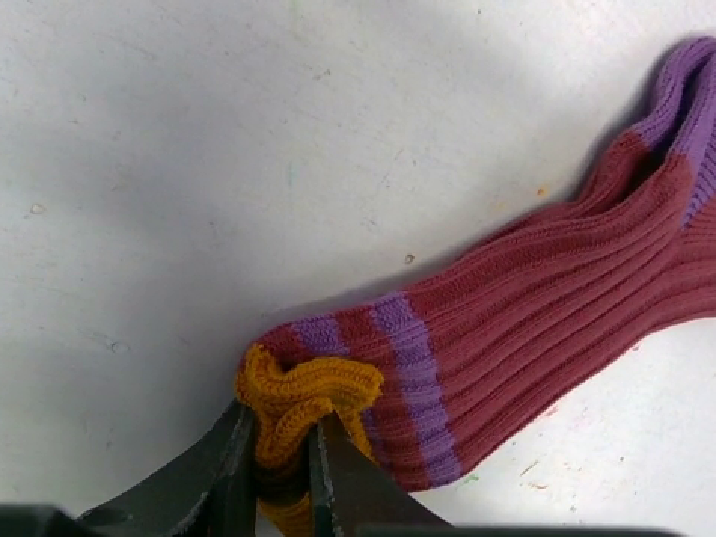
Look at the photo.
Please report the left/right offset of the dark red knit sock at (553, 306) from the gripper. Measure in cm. 7.6 to the right
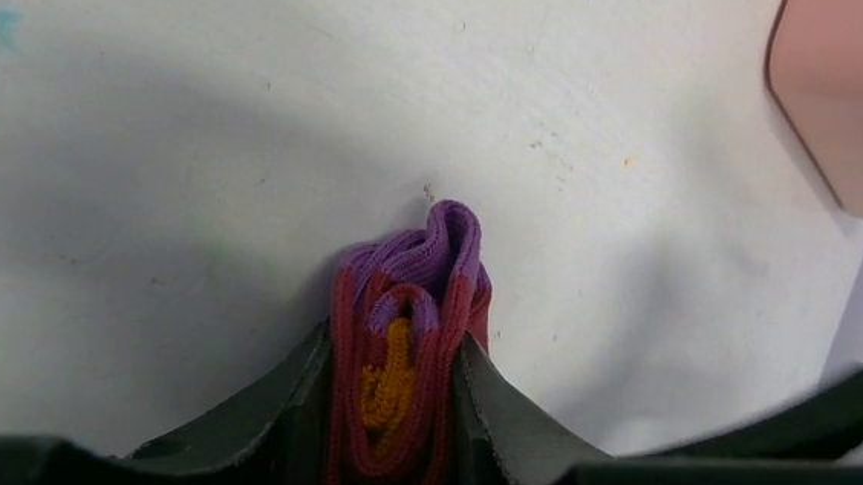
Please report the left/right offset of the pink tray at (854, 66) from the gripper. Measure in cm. 20.3 to the right
